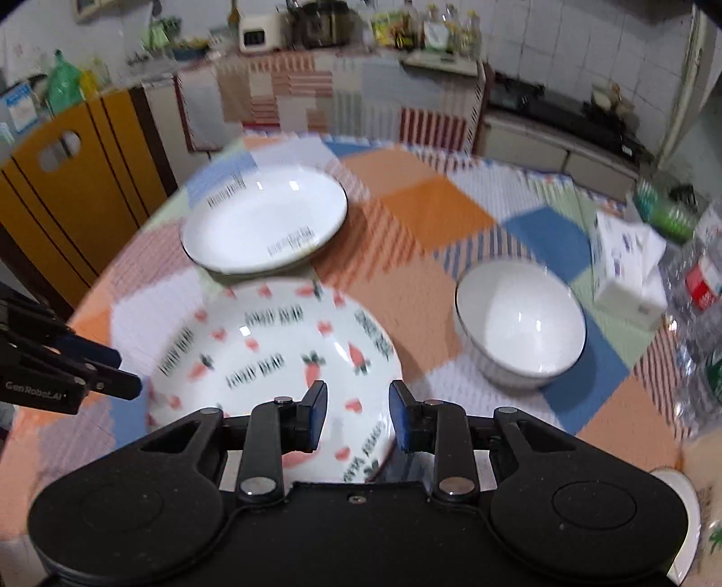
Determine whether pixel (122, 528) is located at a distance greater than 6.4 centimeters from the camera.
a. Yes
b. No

b.

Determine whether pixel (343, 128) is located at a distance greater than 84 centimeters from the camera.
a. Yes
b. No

a.

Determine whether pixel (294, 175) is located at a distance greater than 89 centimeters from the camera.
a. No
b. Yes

a.

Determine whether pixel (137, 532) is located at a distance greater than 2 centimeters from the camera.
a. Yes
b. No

a.

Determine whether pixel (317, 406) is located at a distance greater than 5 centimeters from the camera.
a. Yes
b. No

a.

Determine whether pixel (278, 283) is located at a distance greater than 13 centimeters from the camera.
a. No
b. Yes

b.

